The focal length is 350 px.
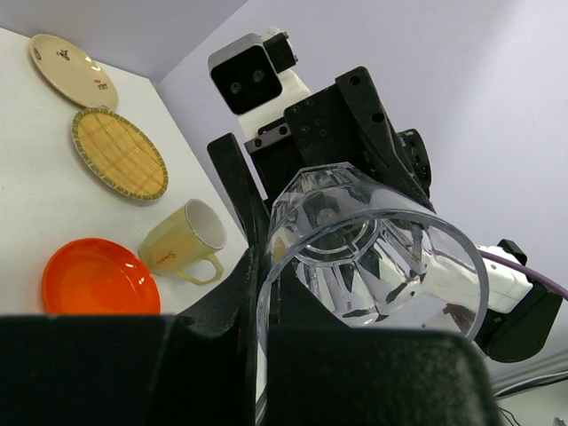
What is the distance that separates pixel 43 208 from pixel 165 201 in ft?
0.749

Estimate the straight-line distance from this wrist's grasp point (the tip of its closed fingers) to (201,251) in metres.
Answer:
0.346

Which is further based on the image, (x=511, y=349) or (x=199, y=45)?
(x=199, y=45)

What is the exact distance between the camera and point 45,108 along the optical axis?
50.6cm

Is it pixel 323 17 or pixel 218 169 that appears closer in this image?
pixel 218 169

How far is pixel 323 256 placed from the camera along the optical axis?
176 mm

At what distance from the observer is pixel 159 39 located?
740 millimetres

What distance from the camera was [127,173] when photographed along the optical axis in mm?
571

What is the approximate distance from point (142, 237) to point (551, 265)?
777mm

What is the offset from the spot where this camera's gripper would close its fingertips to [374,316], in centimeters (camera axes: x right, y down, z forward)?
(5.0, 3.1, 1.7)

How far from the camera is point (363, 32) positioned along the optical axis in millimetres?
727

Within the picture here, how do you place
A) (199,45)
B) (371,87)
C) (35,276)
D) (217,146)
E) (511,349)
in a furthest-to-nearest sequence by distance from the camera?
(199,45), (511,349), (35,276), (217,146), (371,87)

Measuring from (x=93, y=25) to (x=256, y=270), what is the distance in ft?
2.283

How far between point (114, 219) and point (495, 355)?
53.7 cm

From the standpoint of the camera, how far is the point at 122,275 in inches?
17.92

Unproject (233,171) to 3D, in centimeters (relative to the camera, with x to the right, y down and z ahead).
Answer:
(-3.1, -2.7, 21.9)

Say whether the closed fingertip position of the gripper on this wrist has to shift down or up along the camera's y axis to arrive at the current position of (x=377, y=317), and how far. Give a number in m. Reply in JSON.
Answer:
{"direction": "down", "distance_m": 0.031}

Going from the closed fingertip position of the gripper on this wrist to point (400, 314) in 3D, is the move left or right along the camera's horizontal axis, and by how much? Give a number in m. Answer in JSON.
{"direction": "right", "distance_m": 0.062}

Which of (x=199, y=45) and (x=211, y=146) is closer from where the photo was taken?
(x=211, y=146)

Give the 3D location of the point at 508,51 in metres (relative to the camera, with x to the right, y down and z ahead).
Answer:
(0.433, -0.314, 0.661)

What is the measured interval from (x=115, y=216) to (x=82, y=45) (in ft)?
1.193

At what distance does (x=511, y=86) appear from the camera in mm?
668

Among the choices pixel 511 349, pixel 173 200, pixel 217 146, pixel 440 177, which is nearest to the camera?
pixel 217 146

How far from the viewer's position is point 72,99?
0.550 m

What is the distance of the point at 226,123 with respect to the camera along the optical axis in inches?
33.23

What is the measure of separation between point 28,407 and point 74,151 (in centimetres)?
57.0

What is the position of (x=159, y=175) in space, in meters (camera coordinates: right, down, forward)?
(-0.224, -0.073, 0.630)
